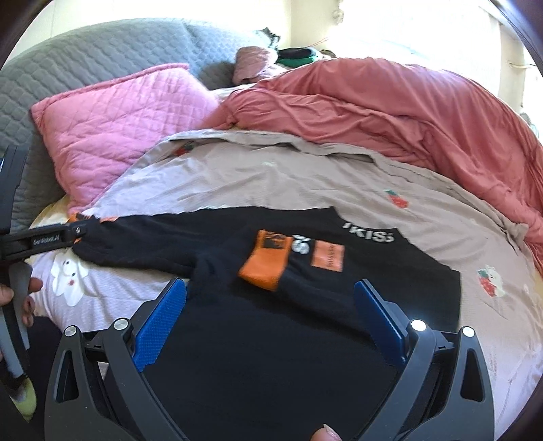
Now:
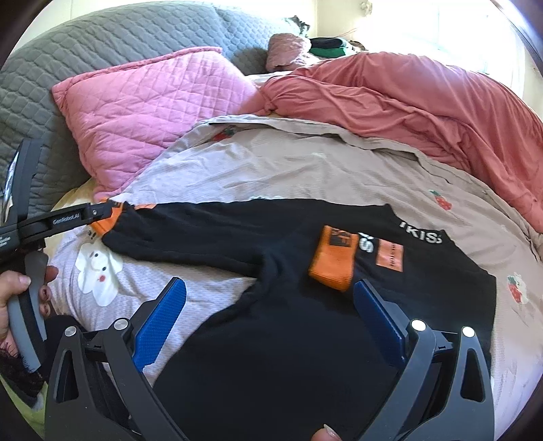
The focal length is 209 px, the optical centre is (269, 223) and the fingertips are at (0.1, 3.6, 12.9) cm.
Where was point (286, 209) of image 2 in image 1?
[227, 217]
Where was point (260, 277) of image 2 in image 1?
[192, 278]
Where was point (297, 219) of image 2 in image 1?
[237, 225]
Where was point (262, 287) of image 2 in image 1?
[194, 287]
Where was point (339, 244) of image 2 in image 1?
[272, 247]
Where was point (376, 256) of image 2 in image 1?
[311, 257]
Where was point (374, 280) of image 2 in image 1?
[306, 280]
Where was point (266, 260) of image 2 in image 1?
[199, 263]
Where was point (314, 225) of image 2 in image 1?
[251, 230]
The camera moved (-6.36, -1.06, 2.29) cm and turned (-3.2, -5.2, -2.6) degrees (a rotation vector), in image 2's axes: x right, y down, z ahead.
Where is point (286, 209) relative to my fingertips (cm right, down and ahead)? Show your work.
Match in image 1: (227, 217)
Lens distortion: small
With the camera's turn undone = (227, 217) rotated by (3.2, 5.2, 2.6) degrees = (247, 204)
Shift in x = 247 - 286 = -39 px
Pixels from centre = 247 - 269 = -22 px
Depth = (focal length * move right - pixels from centre * move ahead) / shift = (209 * (-6.36) - (-22) * 2.29) / (-39) = (-1329.24 - (-50.38)) / (-39) = -1278.86 / (-39) = 32.8 cm
Right of the camera = (x - centre x) * depth / focal length = (286 - 269) * 32.8 / 209 = 2.7 cm
Down from the camera = (y - centre y) * depth / focal length = (209 - 223) * 32.8 / 209 = -2.2 cm
From the fingertips = (right, down, depth) - fingertips = (2.7, -2.2, 32.8) - (0.1, 3.6, 12.9) = (2.6, -5.8, 19.9) cm
Is that point where the fingertips would close? no
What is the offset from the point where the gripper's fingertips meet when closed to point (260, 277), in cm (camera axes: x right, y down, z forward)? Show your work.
Match in image 1: (192, 278)
Lens distortion: too large to triangulate
Depth by eye ≈ 22.5 cm
Right of the camera ≈ -1.0 cm
Down from the camera ≈ 6.0 cm
From the fingertips = (right, down, depth) - fingertips = (-1.0, 6.0, 22.5) - (0.1, 3.6, 12.9) = (-1.1, 2.4, 9.6) cm
Is that point where the fingertips would close? no
